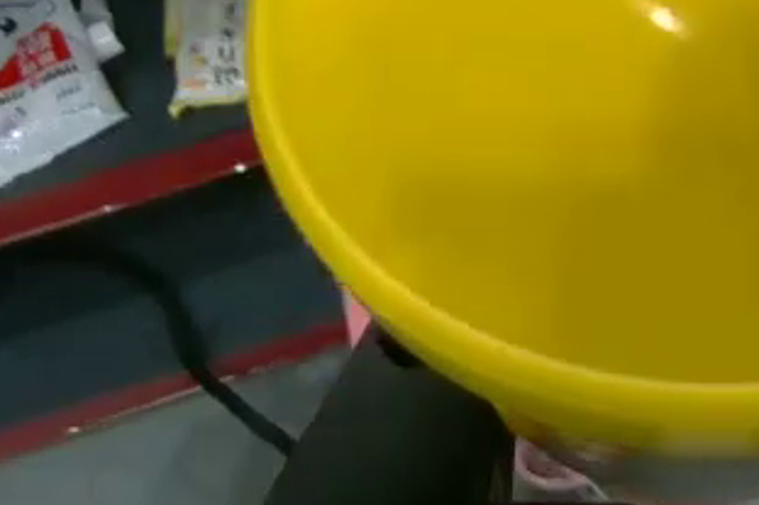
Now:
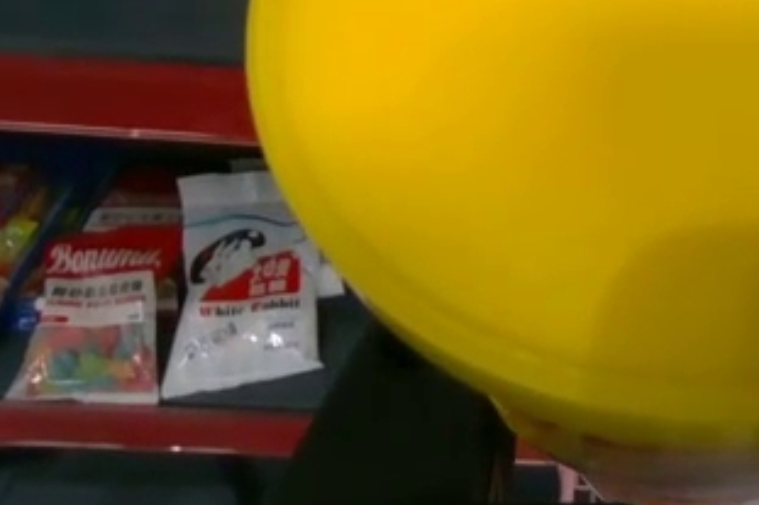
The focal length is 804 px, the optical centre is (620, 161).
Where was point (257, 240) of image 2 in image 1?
[8, 26]
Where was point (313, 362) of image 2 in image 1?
[117, 114]
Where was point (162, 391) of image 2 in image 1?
out of view
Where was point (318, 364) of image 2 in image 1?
[123, 115]
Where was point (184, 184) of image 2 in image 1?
out of view
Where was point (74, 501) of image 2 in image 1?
[7, 355]
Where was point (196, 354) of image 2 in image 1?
out of view
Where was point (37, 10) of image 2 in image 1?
out of view
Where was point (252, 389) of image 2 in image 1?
[67, 156]
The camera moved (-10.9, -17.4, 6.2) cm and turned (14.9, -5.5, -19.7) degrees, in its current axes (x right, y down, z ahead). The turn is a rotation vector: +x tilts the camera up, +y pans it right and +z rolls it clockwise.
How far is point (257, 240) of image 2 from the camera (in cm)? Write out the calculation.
Match in image 1: (8, 26)
Lens distortion: small
Without the rotation = (8, 26) rotated by (-14.9, 5.5, 19.7) degrees = (179, 68)
Disparity in y = 68 − 240 = -172 px
Pixels from centre = 68 − 161 = -93 px
Depth = (focal length × move down − pixels from centre × move ahead) ÷ disparity = (804 × (-17.4) − (-93) × 6.2) ÷ (-172) = (-13989.6 − (-576.6)) ÷ (-172) = -13413 ÷ (-172) = 78.0 cm
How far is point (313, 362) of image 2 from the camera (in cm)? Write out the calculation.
Match in image 1: (117, 114)
Lens distortion: small
Without the rotation = (117, 114) rotated by (-14.9, 5.5, 19.7) degrees = (228, 172)
Disparity in y = 172 − 362 = -190 px
Pixels from centre = 172 − 161 = 11 px
Depth = (focal length × move down − pixels from centre × move ahead) ÷ disparity = (804 × (-17.4) − 11 × 6.2) ÷ (-190) = (-13989.6 − 68.2) ÷ (-190) = -14057.8 ÷ (-190) = 74.0 cm
